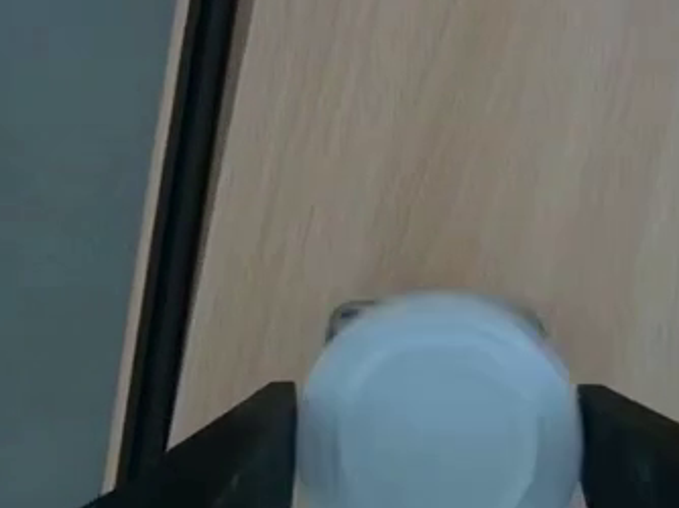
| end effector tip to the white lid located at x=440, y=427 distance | 0.011 meters |
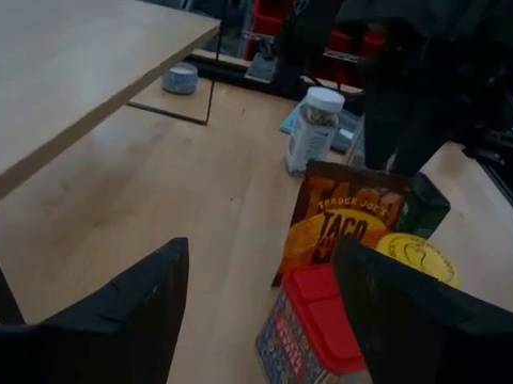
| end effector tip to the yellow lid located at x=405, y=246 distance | 0.137 meters |
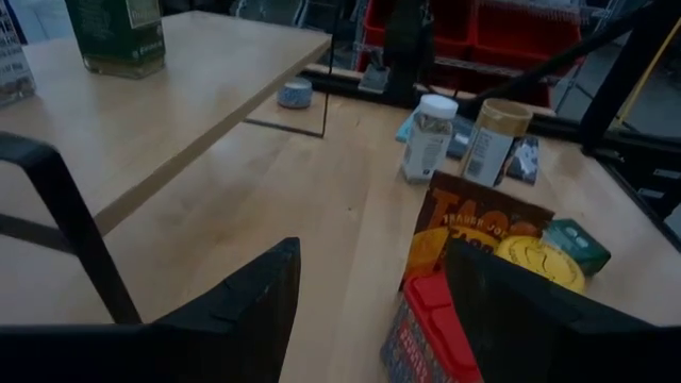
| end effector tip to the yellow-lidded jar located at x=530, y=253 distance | 0.137 meters |
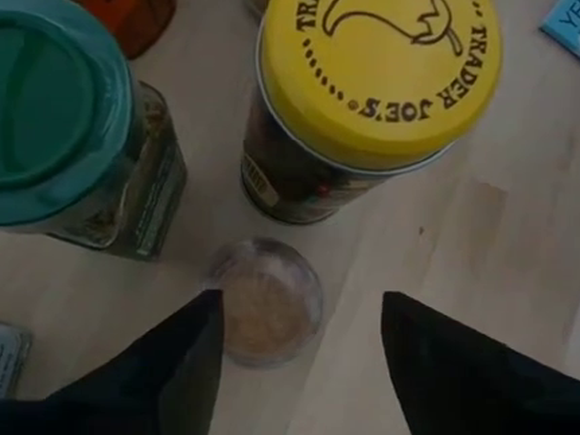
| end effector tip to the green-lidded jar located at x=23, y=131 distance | 0.073 meters |
